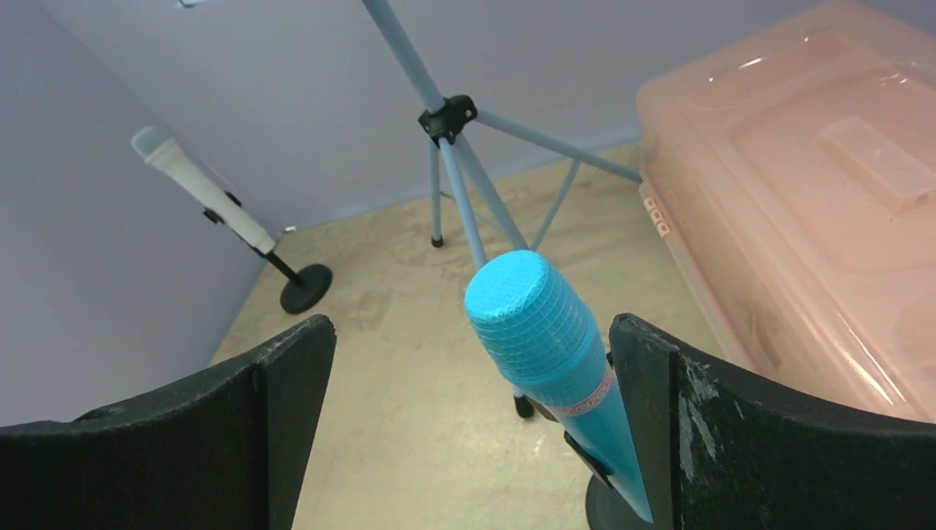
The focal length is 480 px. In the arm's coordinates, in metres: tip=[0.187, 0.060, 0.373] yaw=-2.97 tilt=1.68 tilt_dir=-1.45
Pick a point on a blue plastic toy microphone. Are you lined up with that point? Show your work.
Blue plastic toy microphone: at (531, 317)
Spot straight below the gripper: (598, 480)
Gap right in the picture ≈ 0.013 m (measured parallel to the ground, though from here the point appears left of the landing spot)
Gap up in the picture ≈ 0.014 m
Picture right, in the arm's axes = (cos(yaw), sin(yaw)) = (cos(-2.97), sin(-2.97)) = (-0.985, -0.171)
Picture up, in the arm's axes = (-sin(yaw), cos(yaw)) = (0.171, -0.985)
Move = gap right × picture right + gap up × picture up = 0.013 × (-0.985, -0.171) + 0.014 × (0.171, -0.985) = (-0.010, -0.016) m
Target = tip + move = (0.187, 0.060) + (-0.010, -0.016) = (0.177, 0.044) m
Length of the move = √((-0.010)² + (-0.016)²) = 0.019 m
Lined up (within 0.02 m)? 0.019 < 0.02, so yes
